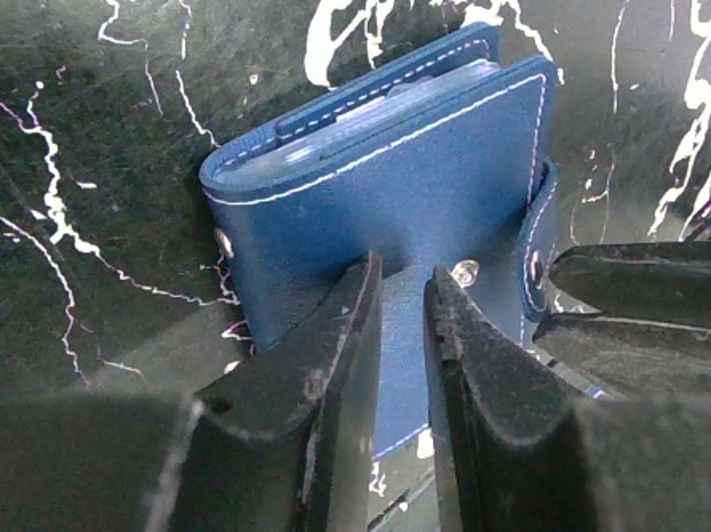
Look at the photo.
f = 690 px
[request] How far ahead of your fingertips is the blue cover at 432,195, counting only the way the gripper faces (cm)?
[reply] 1.0 cm.
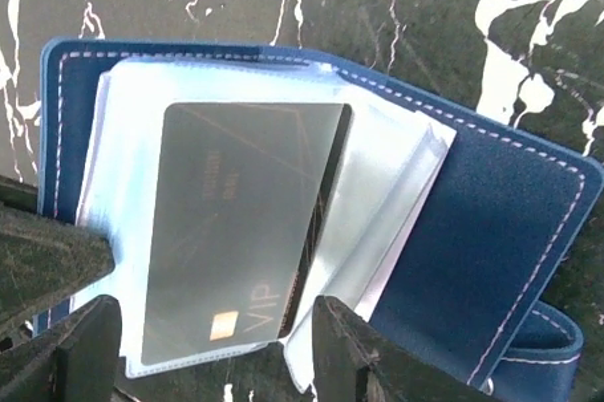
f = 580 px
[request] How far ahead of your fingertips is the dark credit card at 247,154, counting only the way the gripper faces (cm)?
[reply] 2.7 cm.
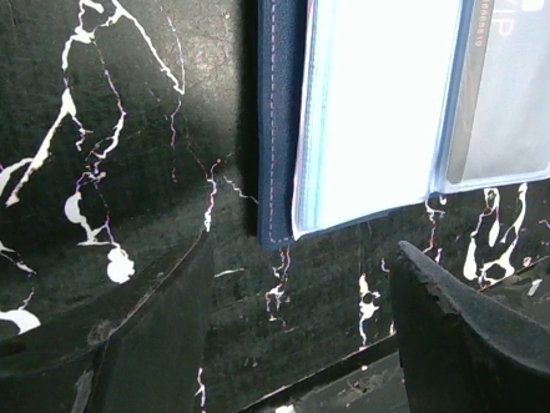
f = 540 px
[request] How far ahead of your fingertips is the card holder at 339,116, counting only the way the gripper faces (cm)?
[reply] 4.9 cm.
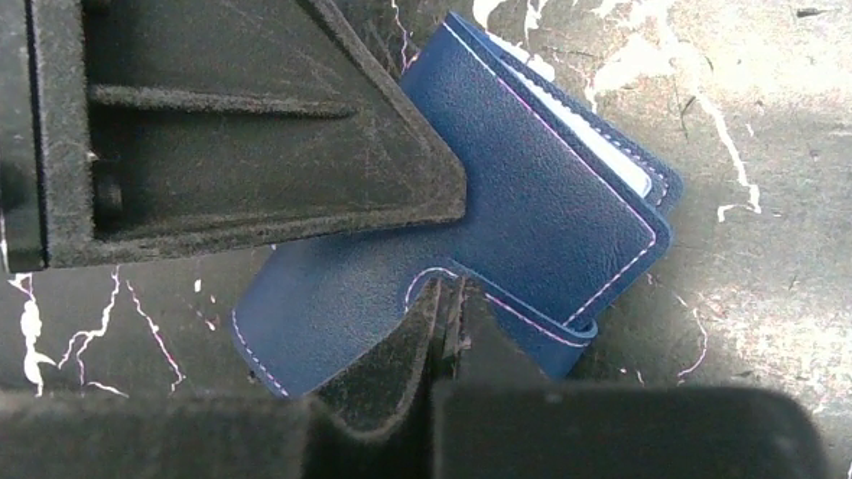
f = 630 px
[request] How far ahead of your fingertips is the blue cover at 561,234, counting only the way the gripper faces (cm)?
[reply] 0.7 cm.
